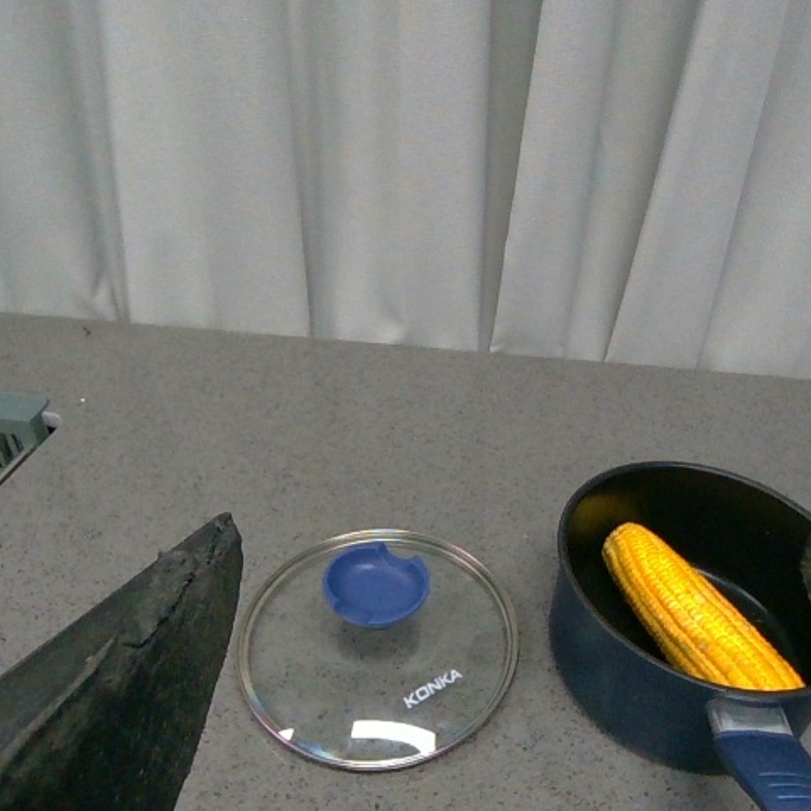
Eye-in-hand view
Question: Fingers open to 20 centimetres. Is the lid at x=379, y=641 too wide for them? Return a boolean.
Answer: False

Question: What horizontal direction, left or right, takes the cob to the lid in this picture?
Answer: left

